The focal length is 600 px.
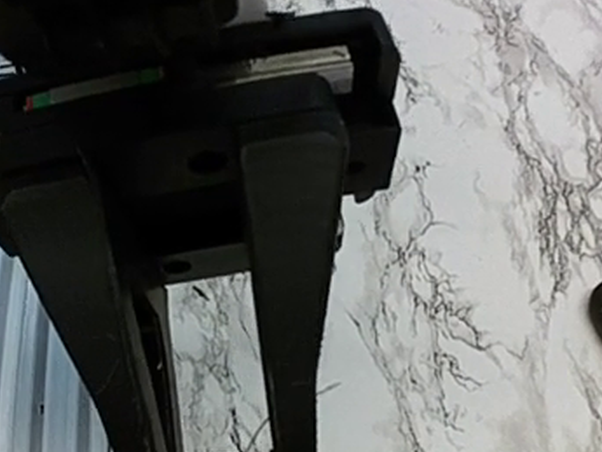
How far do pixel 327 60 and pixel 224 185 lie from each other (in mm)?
34

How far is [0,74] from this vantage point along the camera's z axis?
465mm

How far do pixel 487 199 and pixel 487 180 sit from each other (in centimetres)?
1.8

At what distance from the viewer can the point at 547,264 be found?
404 millimetres

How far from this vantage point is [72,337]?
0.10 metres

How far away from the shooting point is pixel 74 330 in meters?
0.10

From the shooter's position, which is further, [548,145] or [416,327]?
[548,145]

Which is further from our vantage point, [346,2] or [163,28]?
[346,2]

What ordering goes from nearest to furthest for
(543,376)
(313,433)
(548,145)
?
(313,433) → (543,376) → (548,145)

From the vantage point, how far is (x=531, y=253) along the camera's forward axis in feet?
1.33

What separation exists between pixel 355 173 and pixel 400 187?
0.29 metres

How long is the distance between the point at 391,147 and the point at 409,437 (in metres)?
0.24

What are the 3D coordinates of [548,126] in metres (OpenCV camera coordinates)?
(0.210, -0.084, 0.476)

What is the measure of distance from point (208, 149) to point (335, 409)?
0.26 m

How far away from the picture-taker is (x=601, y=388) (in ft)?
1.17

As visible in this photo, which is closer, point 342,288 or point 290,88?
point 290,88

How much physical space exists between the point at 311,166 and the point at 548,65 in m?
0.49

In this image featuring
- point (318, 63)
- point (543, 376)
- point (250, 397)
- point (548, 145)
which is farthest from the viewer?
point (548, 145)

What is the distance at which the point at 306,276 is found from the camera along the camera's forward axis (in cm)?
10.5

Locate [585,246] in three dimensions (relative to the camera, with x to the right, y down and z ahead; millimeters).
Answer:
(212, 14, 414)

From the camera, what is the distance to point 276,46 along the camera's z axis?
0.12m

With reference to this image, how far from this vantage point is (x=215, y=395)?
0.33 m

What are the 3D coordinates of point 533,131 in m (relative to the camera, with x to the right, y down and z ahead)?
(0.193, -0.078, 0.471)
